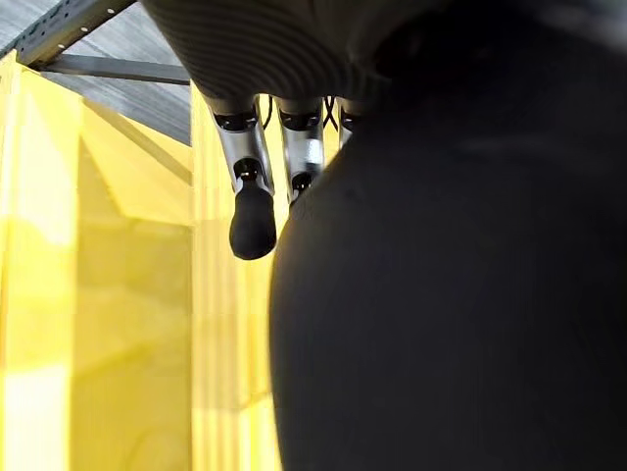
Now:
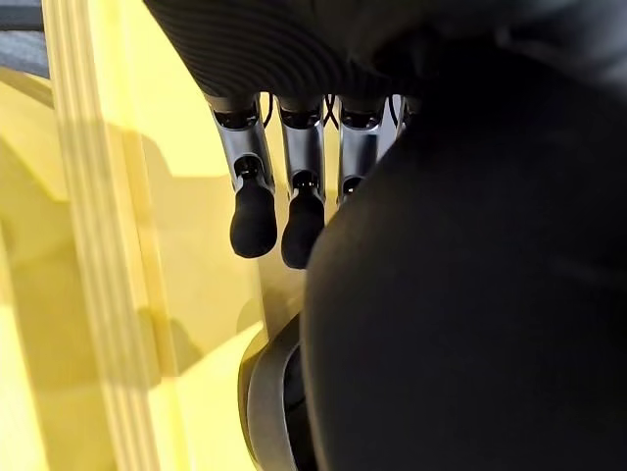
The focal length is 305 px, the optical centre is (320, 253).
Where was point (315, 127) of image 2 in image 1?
on the gripper
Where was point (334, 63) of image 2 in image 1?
on the gripper
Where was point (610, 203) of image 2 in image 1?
on the gripper
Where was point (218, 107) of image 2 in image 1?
on the gripper
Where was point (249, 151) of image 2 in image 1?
on the gripper
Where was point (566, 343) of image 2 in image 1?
on the gripper
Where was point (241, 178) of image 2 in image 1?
on the gripper
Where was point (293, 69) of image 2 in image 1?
on the gripper
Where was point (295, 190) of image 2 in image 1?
on the gripper
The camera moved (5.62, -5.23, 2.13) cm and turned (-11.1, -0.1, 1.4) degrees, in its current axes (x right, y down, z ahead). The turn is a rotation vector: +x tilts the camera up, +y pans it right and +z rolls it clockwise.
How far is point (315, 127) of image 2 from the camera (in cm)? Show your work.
In image 1: it moves with the camera, so can't triangulate
Depth ≈ 12.3 cm
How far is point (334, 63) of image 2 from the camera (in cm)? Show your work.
In image 1: it moves with the camera, so can't triangulate
Depth ≈ 6.6 cm
